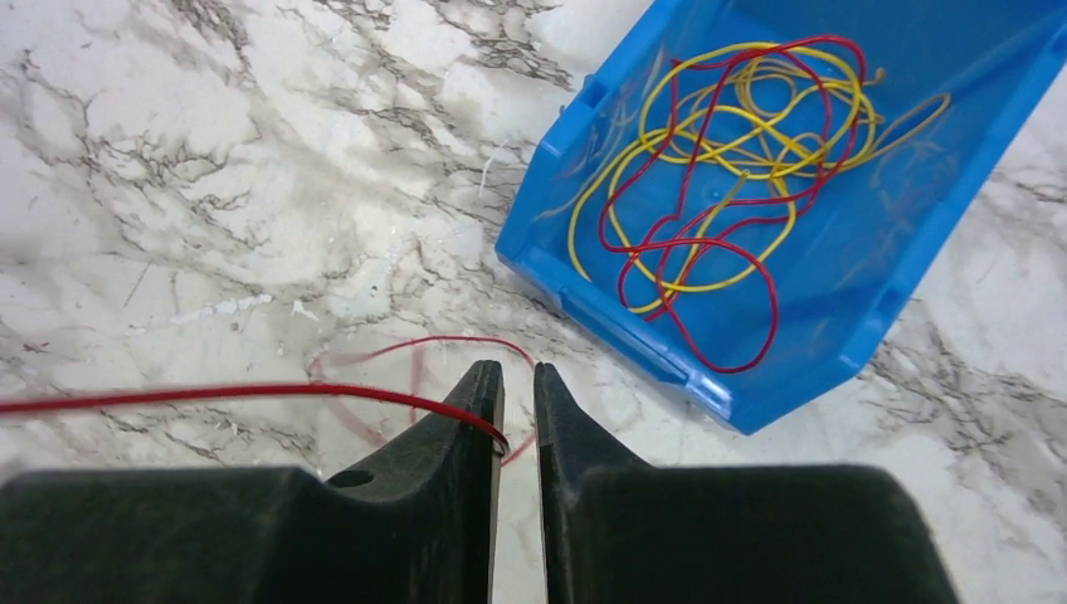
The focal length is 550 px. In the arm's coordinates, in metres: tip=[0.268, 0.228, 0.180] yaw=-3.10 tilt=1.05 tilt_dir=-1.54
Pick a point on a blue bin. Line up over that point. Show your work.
Blue bin: at (972, 49)
Spot straight below the gripper: (526, 389)
Error right in the picture ≈ 0.222 m
Error up in the picture ≈ 0.161 m
Picture right, in the arm's axes = (cos(yaw), sin(yaw)) = (cos(-3.10), sin(-3.10)) = (-0.999, -0.042)
Picture up, in the arm's axes = (-sin(yaw), cos(yaw)) = (0.042, -0.999)
Move = error right × picture right + error up × picture up = 0.222 × (-0.999, -0.042) + 0.161 × (0.042, -0.999) = (-0.215, -0.170) m
Goal = tip + move = (0.268, 0.228) + (-0.215, -0.170) = (0.053, 0.058) m
Distance to move = √((-0.215)² + (-0.170)²) = 0.274 m
Lined up before the move (within 0.02 m)? 0.274 ≥ 0.02, so no
